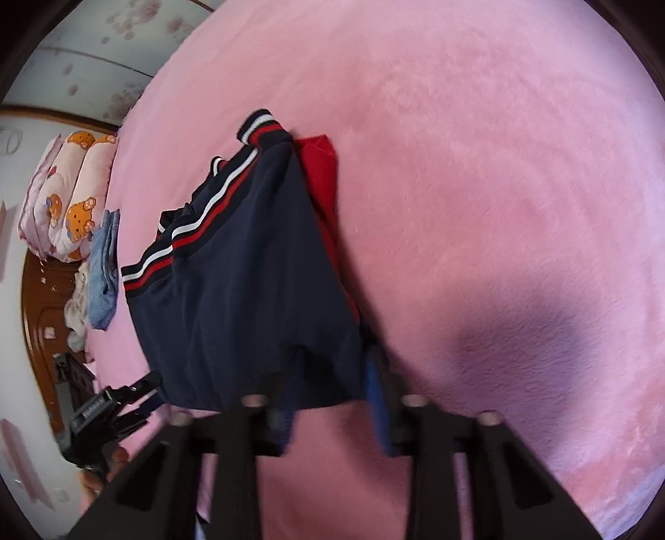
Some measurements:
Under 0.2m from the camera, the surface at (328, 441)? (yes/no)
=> Yes
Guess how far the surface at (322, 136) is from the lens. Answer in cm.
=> The surface at (322, 136) sits about 14.4cm away.
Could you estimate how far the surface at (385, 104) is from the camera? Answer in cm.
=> About 12.8cm from the camera.
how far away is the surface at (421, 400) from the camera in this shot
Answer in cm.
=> 7.6cm or so.
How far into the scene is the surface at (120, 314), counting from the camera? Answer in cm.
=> The camera is 39.6cm from the surface at (120, 314).
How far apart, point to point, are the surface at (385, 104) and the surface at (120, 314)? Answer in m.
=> Best guess: 0.583m.
